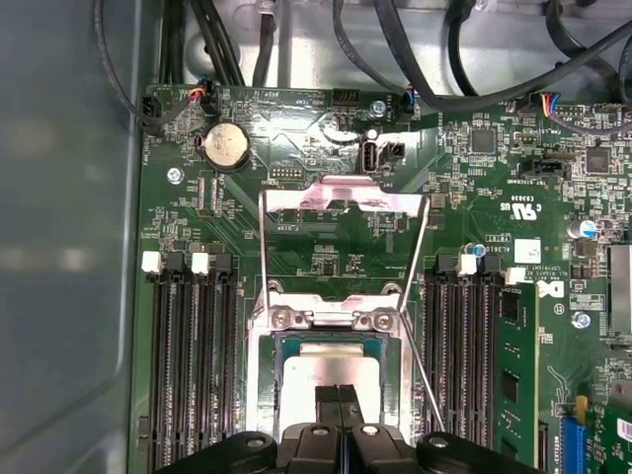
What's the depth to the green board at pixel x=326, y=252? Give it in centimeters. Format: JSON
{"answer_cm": 18.3}
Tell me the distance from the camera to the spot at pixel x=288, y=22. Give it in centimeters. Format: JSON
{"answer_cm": 20.2}
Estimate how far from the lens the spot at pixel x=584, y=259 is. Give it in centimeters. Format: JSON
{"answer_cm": 18.9}
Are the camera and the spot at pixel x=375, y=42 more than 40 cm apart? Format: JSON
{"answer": false}
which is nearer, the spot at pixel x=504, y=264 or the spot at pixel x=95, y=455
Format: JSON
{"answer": "spot at pixel x=95, y=455"}
